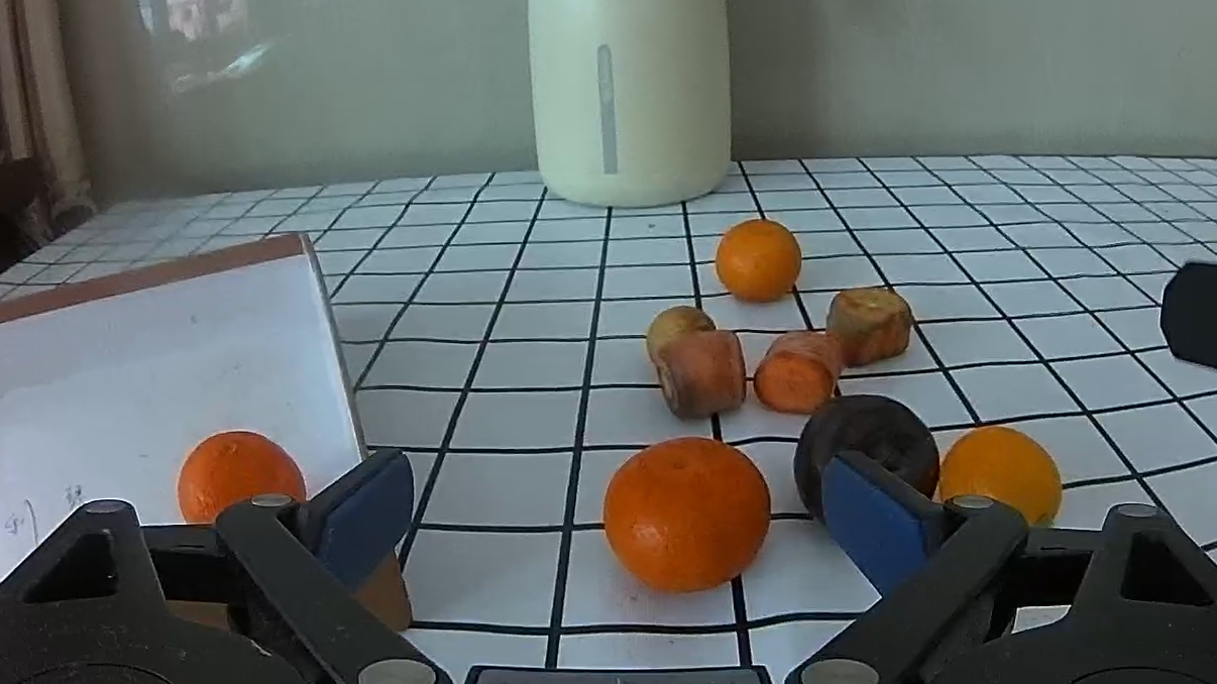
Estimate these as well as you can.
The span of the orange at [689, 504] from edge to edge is four centimetres.
